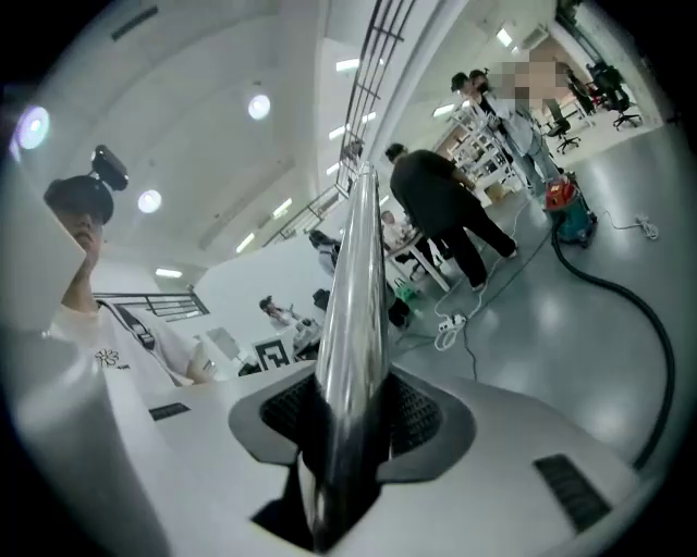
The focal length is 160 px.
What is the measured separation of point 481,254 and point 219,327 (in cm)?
556.4

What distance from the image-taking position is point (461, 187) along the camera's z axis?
107.6 cm

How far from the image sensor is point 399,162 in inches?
48.54

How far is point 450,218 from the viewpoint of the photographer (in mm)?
1146

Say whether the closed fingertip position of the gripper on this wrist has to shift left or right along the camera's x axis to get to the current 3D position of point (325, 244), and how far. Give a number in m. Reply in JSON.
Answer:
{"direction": "left", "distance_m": 0.349}

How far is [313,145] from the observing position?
4.977 metres

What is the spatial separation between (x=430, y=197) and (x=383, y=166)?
354.9cm

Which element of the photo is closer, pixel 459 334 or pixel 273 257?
pixel 459 334

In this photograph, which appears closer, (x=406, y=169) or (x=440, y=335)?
(x=406, y=169)

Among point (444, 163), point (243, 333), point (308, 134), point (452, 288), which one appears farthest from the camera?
point (308, 134)

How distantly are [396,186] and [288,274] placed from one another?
3.448 meters

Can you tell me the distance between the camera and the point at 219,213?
16.639ft

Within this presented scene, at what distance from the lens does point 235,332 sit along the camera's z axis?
3.574m

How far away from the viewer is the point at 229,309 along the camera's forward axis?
364.0 centimetres

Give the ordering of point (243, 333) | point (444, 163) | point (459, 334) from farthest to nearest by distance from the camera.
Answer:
point (243, 333), point (459, 334), point (444, 163)

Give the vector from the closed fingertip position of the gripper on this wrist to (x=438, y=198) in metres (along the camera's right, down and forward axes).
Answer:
(0.669, -0.713, 1.022)

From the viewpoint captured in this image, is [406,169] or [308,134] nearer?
[406,169]

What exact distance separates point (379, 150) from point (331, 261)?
345.5 centimetres

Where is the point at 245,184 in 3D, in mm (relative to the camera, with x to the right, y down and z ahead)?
(-4138, -3760, 5084)

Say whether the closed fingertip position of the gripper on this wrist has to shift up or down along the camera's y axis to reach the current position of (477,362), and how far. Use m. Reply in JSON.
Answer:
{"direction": "down", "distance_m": 0.510}

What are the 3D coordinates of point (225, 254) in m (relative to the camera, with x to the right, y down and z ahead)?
(-6.434, -1.438, 7.017)

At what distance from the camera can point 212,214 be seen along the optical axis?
4824 millimetres

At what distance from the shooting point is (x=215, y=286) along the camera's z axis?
3.638 m

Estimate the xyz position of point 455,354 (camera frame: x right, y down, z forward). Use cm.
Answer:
(81.9, 57.7, 114.3)

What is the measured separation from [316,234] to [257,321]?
2988 mm

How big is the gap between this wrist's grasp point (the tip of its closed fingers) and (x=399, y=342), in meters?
2.022

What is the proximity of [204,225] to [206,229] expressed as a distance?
0.224m
